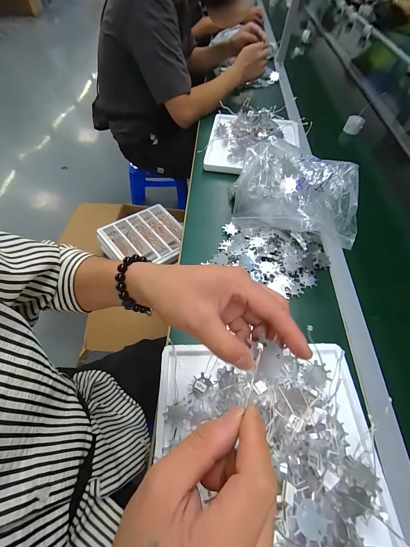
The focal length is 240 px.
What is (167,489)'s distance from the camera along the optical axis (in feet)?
0.440

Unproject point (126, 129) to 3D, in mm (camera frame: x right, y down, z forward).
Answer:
(-322, -589, 999)

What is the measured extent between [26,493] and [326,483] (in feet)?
1.016

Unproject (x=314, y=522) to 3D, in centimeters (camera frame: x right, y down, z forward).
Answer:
(10.5, 24.0, 23.5)

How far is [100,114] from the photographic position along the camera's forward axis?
979mm

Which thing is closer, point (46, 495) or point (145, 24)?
point (46, 495)

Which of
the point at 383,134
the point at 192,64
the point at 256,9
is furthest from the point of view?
the point at 256,9

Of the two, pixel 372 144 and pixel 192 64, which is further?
pixel 372 144

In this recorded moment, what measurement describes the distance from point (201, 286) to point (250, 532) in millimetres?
140

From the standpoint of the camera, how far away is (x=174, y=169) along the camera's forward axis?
1.105 meters

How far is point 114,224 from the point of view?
89.6cm

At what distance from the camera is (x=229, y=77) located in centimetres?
85.9

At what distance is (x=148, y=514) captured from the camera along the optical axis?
0.423 ft

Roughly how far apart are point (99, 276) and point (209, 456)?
0.688 feet

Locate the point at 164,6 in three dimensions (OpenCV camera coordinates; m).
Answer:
(-0.104, -0.692, 0.631)

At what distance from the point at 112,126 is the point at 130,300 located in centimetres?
104.1

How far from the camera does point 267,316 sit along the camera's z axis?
0.196 m

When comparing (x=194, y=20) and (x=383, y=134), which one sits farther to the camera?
(x=194, y=20)

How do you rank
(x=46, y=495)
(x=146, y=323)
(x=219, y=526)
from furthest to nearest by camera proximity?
(x=146, y=323), (x=46, y=495), (x=219, y=526)

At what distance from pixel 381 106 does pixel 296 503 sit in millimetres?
1750

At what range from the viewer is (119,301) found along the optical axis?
0.926ft

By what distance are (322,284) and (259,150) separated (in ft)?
0.885

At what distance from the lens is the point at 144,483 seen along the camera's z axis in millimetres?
140
